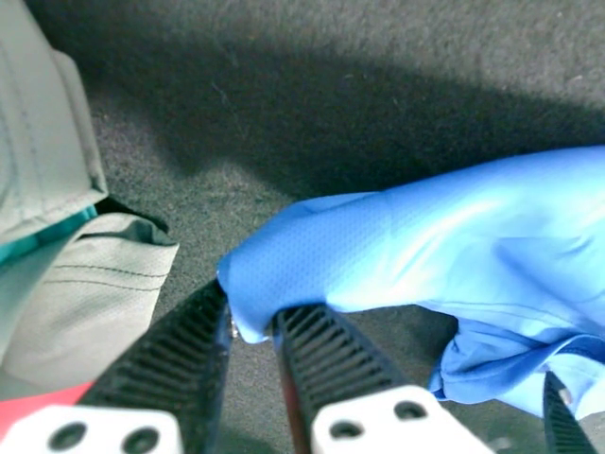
Is the spot at pixel <122, 371> further away from the camera than the spot at pixel <171, 295>?
No.
Is distance camera to the spot at pixel <164, 344> smaller than 200 millimeters?
Yes.
Tell me how far into the scene the spot at pixel <105, 124> sits, measured from the camera. Measure in mm.
150 millimeters.
Can you tell how far the spot at pixel <360, 431> is from the camera (mm)?
73 millimeters.
What's the camera depth reading for the spot at pixel <390, 141> (mm)?
152 millimeters.
